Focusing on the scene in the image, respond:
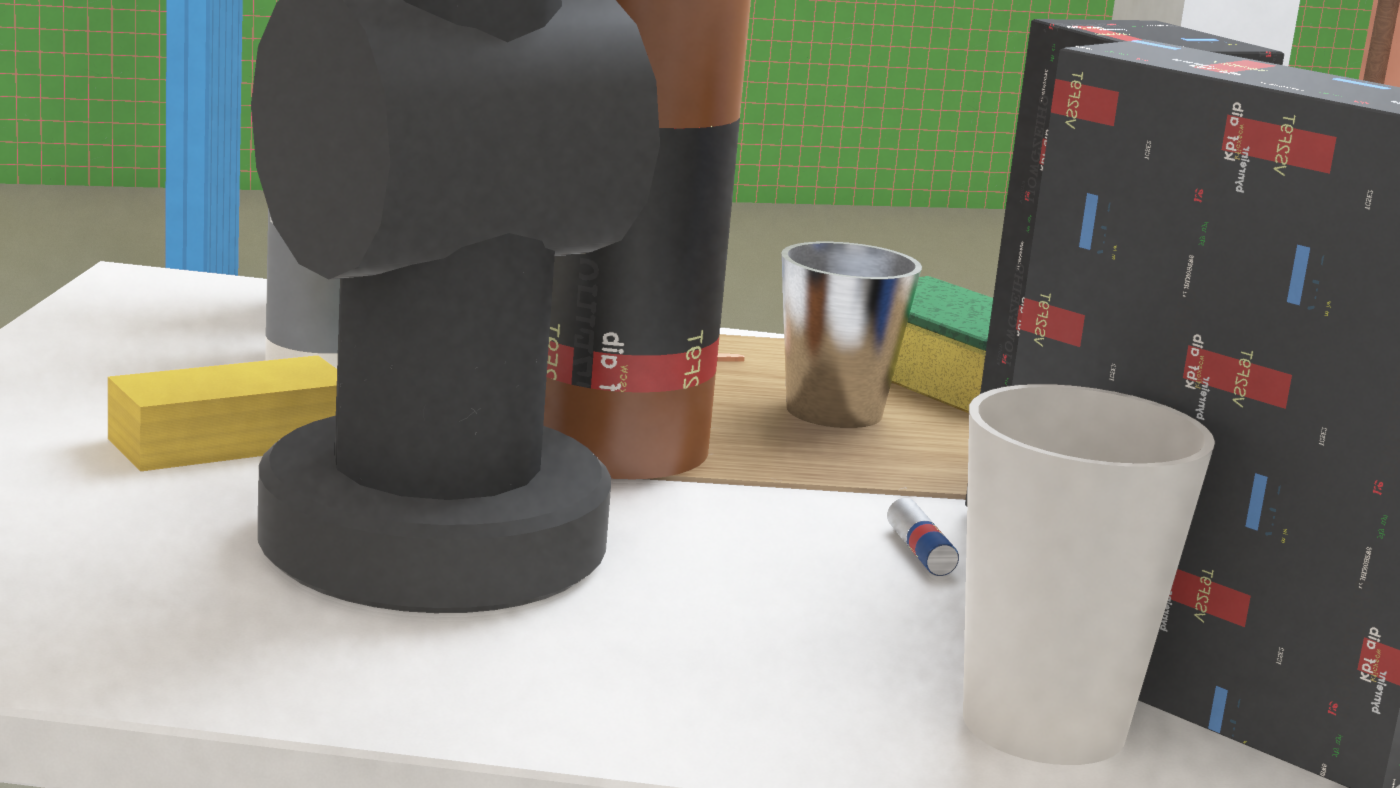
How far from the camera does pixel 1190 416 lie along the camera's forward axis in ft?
2.270

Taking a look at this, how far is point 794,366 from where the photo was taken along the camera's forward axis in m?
0.976

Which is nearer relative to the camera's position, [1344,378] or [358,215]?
[1344,378]

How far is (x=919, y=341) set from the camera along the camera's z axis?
40.55 inches

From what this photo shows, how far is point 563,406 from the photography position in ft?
2.889

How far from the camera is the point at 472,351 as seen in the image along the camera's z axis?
743 millimetres

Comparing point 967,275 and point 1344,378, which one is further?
point 967,275

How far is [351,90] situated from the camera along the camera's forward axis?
2.282ft

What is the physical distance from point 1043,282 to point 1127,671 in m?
0.142

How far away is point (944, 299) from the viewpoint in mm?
1062

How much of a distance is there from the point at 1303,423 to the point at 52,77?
3.936 meters

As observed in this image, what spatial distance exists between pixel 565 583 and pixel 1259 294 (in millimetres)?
275

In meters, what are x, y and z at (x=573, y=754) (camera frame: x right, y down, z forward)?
(-0.041, 0.116, 0.654)

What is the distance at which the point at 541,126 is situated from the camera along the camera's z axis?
0.716m

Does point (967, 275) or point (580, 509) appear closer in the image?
point (580, 509)

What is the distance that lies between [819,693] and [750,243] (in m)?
3.655

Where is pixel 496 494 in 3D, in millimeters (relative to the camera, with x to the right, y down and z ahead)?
(-77, 38, 767)
